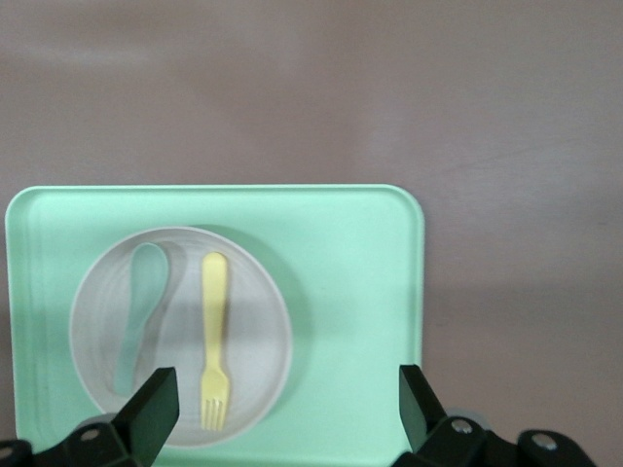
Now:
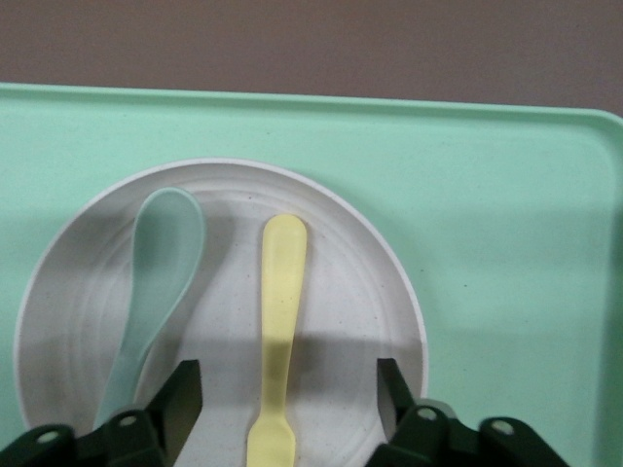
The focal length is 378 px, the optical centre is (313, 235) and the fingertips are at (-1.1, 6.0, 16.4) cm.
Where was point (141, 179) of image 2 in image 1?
[132, 238]
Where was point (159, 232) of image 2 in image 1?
[143, 267]
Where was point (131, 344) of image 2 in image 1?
[132, 325]
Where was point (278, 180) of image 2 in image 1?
[206, 235]
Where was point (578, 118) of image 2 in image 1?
[379, 188]
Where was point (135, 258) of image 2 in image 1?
[132, 281]
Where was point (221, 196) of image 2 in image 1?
[178, 243]
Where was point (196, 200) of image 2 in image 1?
[162, 248]
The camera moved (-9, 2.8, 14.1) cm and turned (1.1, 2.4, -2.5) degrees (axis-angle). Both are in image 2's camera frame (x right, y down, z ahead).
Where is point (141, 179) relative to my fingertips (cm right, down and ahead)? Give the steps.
Same point in image 1: (132, 238)
Lens distortion: small
With the camera's turn undone = (132, 238) rotated by (-1.1, -2.4, 2.5) degrees = (112, 237)
Shift in y = 237 - 179 = 58 px
Pixels from centre = 237 - 235 = 2 px
Depth = (focal length × move down - pixels from centre × move ahead) / shift = (378 × 2.8 - 2 × 14.1) / 58 = (1058.4 - 28.2) / 58 = 1030.2 / 58 = 17.8 cm
Right of the camera = (x - centre x) × depth / focal length = (141 - 313) × 17.8 / 378 = -8.1 cm
Down from the camera = (y - centre y) × depth / focal length = (179 - 235) × 17.8 / 378 = -2.6 cm
Offset = (right, down, depth) - fingertips = (-8.1, -2.6, 17.8) - (-1.1, 6.0, 16.4) = (-7.0, -8.6, 1.4) cm
Is that point where the fingertips would close? no
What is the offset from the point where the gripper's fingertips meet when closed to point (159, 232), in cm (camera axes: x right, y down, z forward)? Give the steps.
Same point in image 1: (143, 267)
Lens distortion: small
With the camera's turn undone = (143, 267) rotated by (-1.1, -2.4, 2.5) degrees = (122, 267)
Shift in x = 122 - 159 = -37 px
Pixels from centre = 122 - 313 = -191 px
Depth = (focal length × move right - pixels from centre × move ahead) / shift = (378 × (-9) - (-191) × 14.1) / (-37) = (-3402 - (-2693.1)) / (-37) = -708.9 / (-37) = 19.2 cm
Right of the camera = (x - centre x) × depth / focal length = (159 - 313) × 19.2 / 378 = -7.8 cm
Down from the camera = (y - centre y) × depth / focal length = (232 - 235) × 19.2 / 378 = -0.2 cm
Offset = (right, down, depth) - fingertips = (-7.8, -0.2, 19.2) - (-1.1, 6.0, 16.4) = (-6.7, -6.2, 2.8) cm
Is that point where the fingertips would close? no
